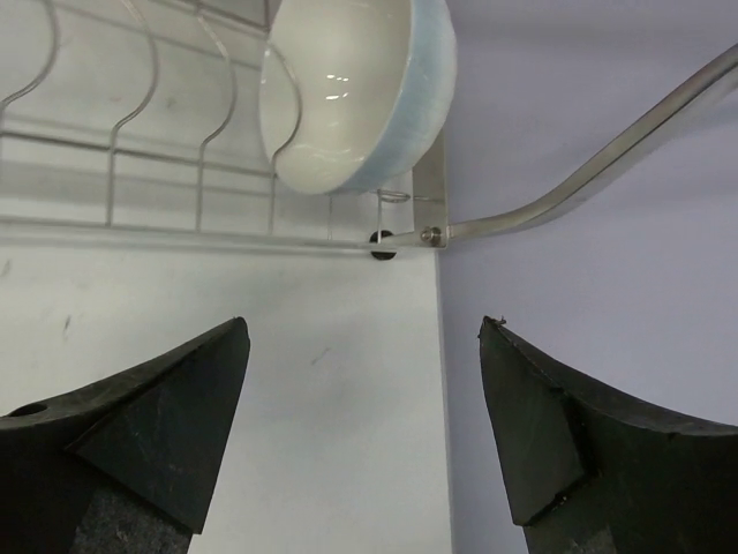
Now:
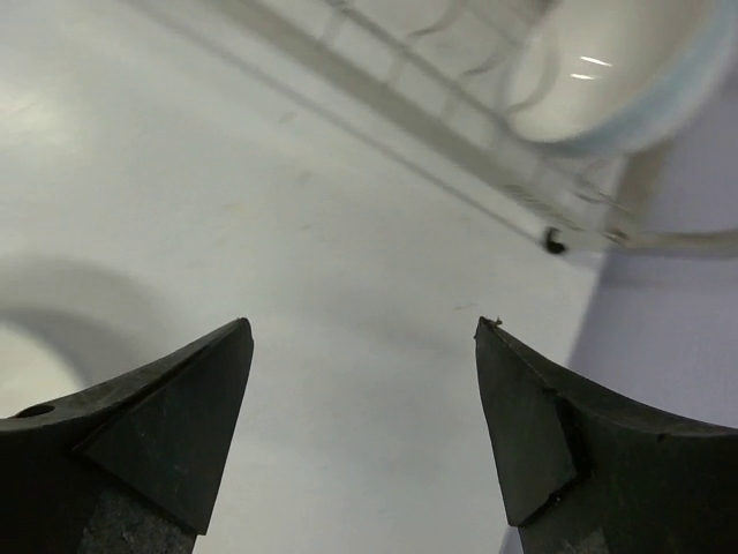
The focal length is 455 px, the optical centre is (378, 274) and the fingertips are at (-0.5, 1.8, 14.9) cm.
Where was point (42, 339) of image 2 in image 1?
out of view
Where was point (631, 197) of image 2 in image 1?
[431, 185]
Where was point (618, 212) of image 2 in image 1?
[425, 203]
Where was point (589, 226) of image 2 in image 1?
[406, 228]
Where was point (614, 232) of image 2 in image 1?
[428, 230]
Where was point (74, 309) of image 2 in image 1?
out of view
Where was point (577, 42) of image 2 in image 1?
[313, 60]
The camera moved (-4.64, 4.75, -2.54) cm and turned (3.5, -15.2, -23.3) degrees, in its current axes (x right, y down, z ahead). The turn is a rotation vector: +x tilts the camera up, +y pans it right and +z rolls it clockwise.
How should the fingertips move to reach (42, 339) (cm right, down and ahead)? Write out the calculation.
In image 1: out of view, so can't triangulate
Estimated depth: about 23.2 cm
Right of the camera: about -17.4 cm
Down from the camera: about 3.4 cm
From the fingertips = (right, down, depth) - fingertips = (-17.4, 3.4, 23.2) - (-0.5, 1.8, 14.9) = (-16.9, 1.6, 8.3) cm
If I closed now, would that point be between the fingertips? no
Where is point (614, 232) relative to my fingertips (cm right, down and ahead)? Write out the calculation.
In image 1: (428, 230)
Lens distortion: small
Without the rotation = (428, 230) rotated by (-3.5, 15.2, 23.3) degrees = (562, 306)
Disparity in y = 306 - 232 = 74 px
Pixels from centre = 306 - 274 = 32 px
Depth = (focal length * move down - pixels from centre * move ahead) / disparity = (455 * 4.75 - 32 * (-2.54)) / 74 = (2161.25 - (-81.28)) / 74 = 2242.53 / 74 = 30.3 cm
Right of the camera = (x - centre x) * depth / focal length = (614 - 378) * 30.3 / 455 = 15.7 cm
Down from the camera = (y - centre y) * depth / focal length = (232 - 274) * 30.3 / 455 = -2.8 cm
From the fingertips = (right, down, depth) - fingertips = (15.7, -2.8, 30.3) - (-0.5, 1.8, 14.9) = (16.2, -4.6, 15.4) cm
If I closed now, would that point be between the fingertips? no
